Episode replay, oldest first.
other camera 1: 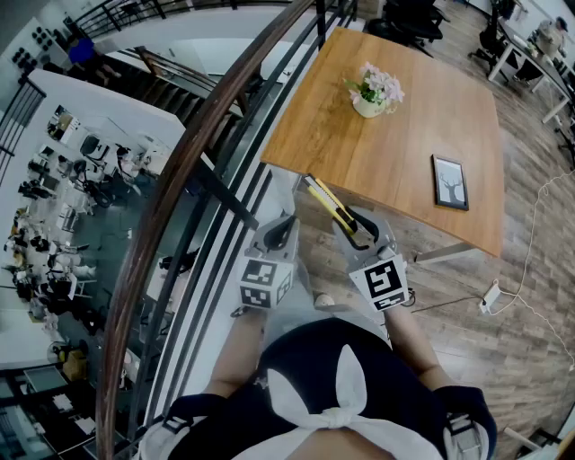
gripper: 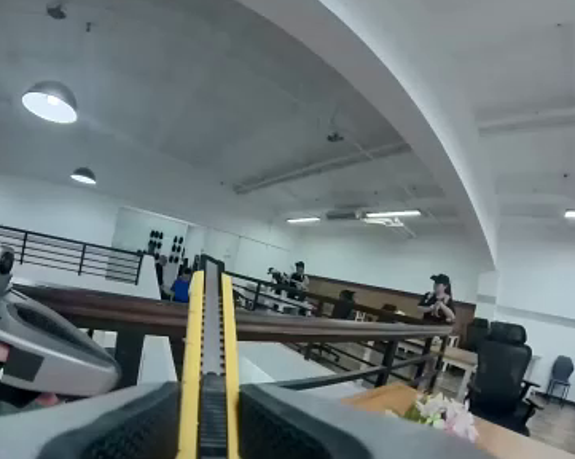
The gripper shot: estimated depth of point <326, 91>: 3.10 m
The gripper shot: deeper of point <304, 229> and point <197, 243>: point <304, 229>
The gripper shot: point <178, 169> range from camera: 5.40 m
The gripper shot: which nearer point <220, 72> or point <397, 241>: point <220, 72>
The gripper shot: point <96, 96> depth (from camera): 2.93 m
